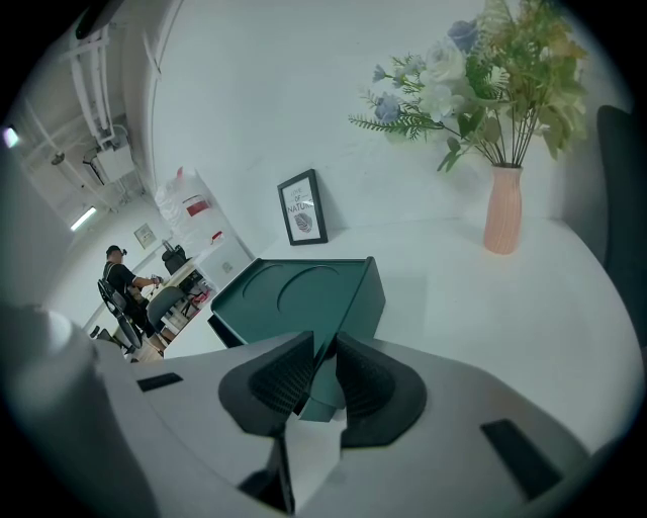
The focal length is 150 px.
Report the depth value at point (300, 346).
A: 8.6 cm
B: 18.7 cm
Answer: A
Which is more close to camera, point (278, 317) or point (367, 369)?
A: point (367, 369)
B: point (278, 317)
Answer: A
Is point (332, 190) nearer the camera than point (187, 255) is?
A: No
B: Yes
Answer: B
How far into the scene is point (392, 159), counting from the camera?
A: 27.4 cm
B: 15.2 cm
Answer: A
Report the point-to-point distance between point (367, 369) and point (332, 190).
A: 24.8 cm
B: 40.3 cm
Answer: B
